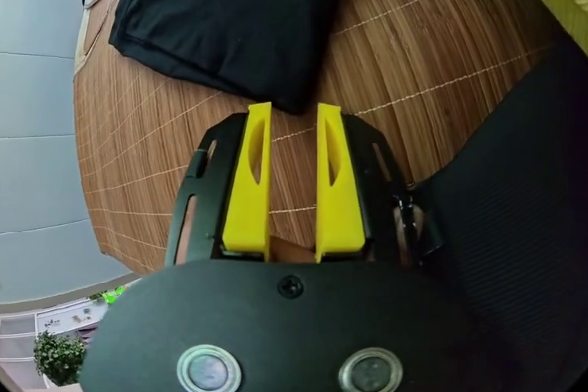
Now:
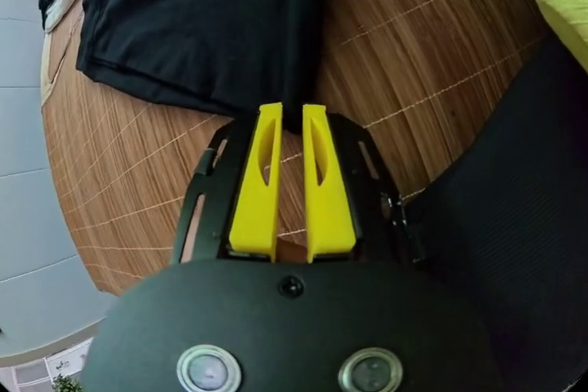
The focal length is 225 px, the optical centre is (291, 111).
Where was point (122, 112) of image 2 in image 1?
[145, 85]
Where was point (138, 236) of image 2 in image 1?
[143, 201]
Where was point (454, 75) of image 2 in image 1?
[451, 72]
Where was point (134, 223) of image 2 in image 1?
[142, 189]
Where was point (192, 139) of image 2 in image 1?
[199, 114]
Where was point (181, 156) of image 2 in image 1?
[188, 128]
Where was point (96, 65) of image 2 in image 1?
[126, 41]
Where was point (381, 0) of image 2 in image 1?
out of view
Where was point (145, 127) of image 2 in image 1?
[162, 99]
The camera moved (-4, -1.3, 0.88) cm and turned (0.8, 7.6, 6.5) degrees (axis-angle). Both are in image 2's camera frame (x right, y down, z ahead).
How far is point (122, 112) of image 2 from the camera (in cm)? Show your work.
In image 1: (145, 85)
Lens distortion: too large to triangulate
Depth by eye ≈ 35.3 cm
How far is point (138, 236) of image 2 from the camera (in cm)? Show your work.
In image 1: (143, 201)
Lens distortion: too large to triangulate
Depth by eye ≈ 36.6 cm
